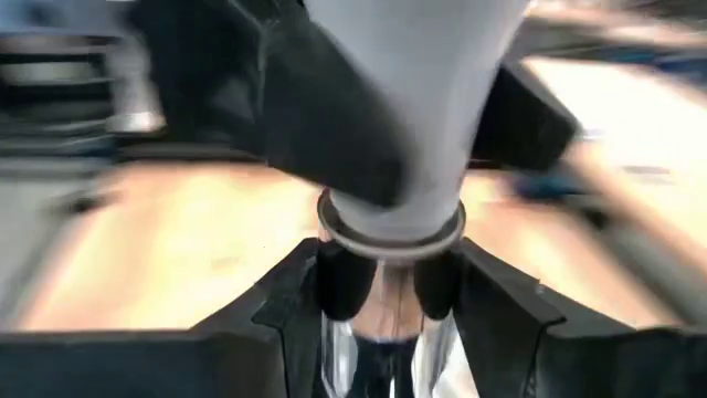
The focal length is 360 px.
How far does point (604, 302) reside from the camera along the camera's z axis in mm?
455

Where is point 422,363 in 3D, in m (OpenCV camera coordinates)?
(0.018, 0.043, 0.092)

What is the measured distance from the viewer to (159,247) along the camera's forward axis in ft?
1.412

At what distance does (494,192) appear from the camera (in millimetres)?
626

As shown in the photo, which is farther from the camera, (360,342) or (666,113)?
(666,113)

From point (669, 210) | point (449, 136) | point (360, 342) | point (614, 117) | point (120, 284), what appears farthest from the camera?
point (614, 117)

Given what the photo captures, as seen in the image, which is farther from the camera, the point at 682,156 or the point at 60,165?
the point at 682,156

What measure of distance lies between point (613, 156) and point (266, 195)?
0.625 metres

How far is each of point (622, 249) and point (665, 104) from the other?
0.719 meters

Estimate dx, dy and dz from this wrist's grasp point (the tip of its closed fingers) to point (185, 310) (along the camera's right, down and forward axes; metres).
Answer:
(-0.184, 0.100, 0.260)

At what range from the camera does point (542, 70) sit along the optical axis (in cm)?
106.7

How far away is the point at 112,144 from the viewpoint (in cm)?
54.3

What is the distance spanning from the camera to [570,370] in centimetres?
5.3

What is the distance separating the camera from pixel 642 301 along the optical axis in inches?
18.21

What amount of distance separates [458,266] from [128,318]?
1.239 feet

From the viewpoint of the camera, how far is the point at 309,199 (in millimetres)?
541

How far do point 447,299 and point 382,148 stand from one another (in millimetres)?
47

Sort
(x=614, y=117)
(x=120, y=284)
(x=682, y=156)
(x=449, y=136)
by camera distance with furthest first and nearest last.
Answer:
(x=614, y=117) → (x=682, y=156) → (x=120, y=284) → (x=449, y=136)

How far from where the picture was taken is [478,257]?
89mm

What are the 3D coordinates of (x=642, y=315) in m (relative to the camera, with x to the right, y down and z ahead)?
(0.369, 0.150, 0.445)

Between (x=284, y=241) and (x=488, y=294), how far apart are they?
1.341 feet

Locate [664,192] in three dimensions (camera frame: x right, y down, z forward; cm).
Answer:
(50.5, -0.6, 56.5)

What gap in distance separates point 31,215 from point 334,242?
0.538 meters

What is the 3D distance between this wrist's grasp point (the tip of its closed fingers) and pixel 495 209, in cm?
53.0

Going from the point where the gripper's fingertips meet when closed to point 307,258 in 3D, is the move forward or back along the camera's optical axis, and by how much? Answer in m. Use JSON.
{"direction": "back", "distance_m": 0.022}

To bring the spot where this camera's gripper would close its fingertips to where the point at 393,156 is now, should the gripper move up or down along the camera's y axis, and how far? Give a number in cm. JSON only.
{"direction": "up", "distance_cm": 2.6}
